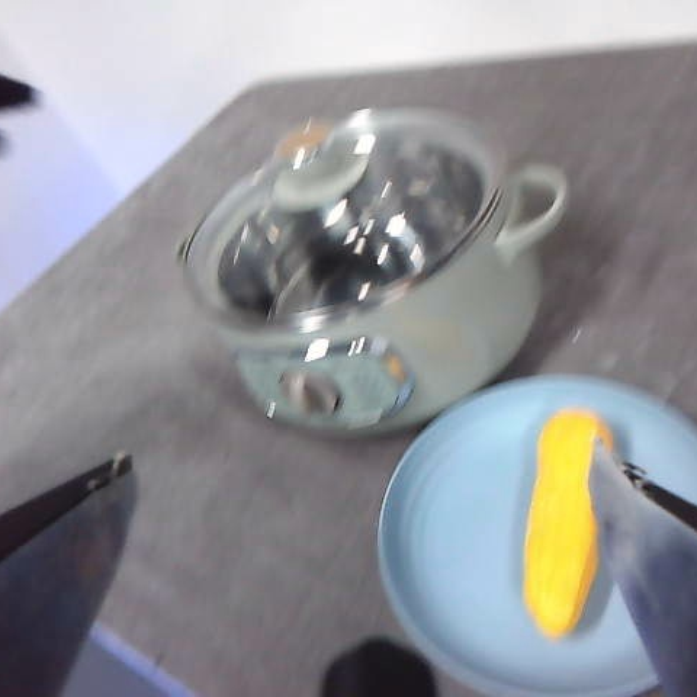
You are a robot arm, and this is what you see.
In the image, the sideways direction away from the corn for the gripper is left.
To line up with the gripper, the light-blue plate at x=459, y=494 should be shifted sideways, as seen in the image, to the left.
